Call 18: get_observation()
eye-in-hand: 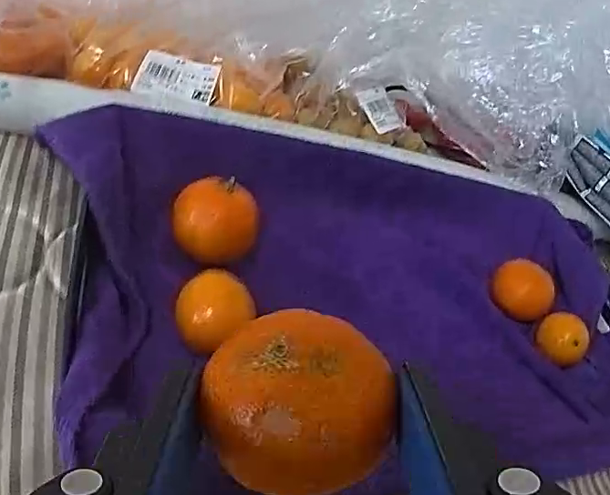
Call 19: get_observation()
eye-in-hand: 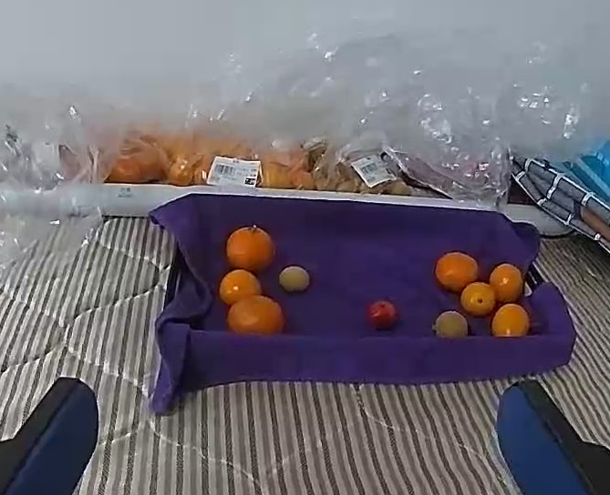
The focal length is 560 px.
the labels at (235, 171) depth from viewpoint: 61.9cm.
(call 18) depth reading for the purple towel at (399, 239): 33.8cm.
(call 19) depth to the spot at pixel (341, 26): 65.1cm.
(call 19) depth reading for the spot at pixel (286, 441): 35.6cm.
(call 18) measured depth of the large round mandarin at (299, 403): 10.2cm.
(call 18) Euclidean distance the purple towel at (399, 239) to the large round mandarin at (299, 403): 24.6cm.
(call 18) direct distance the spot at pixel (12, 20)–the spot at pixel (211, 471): 34.0cm.
